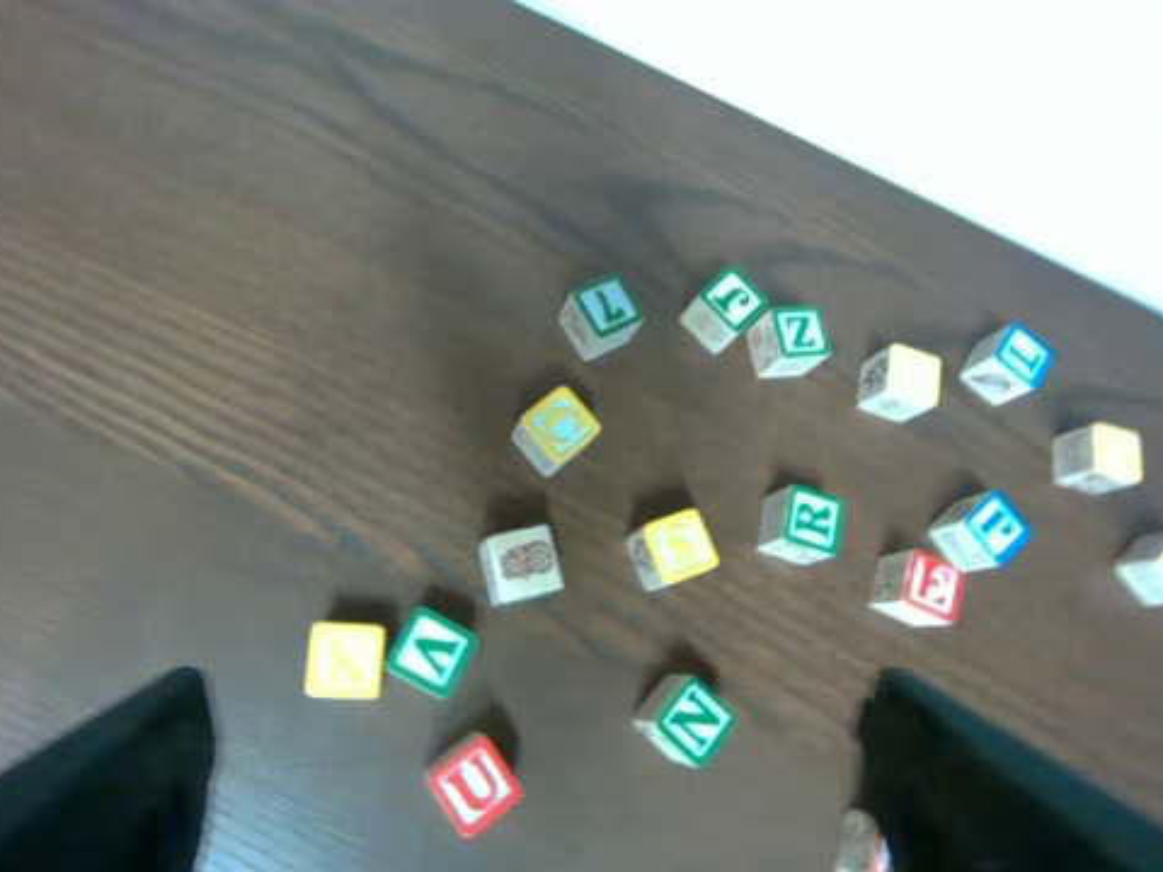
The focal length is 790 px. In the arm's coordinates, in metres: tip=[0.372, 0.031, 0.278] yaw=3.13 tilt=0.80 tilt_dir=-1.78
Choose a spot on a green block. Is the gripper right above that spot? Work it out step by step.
Green block: at (437, 643)
Going straight down, the gripper lands at: (399, 704)
Offset right in the image: about 0.013 m
Offset up in the image: about 0.026 m
Image right, in the arm's axes = (cos(yaw), sin(yaw)) = (cos(3.13), sin(3.13)) = (-1.000, 0.012)
Image up, in the arm's axes = (-sin(yaw), cos(yaw)) = (-0.012, -1.000)
Move = offset right * image right + offset up * image up = 0.013 * (-1.000, 0.012) + 0.026 * (-0.012, -1.000) = (-0.013, -0.026) m
Target = tip + move = (0.372, 0.031) + (-0.013, -0.026) = (0.359, 0.005) m
Distance to move = sqrt((-0.013)^2 + (-0.026)^2) = 0.029 m
Lined up (within 0.02 m)? 0.029 >= 0.02, so no
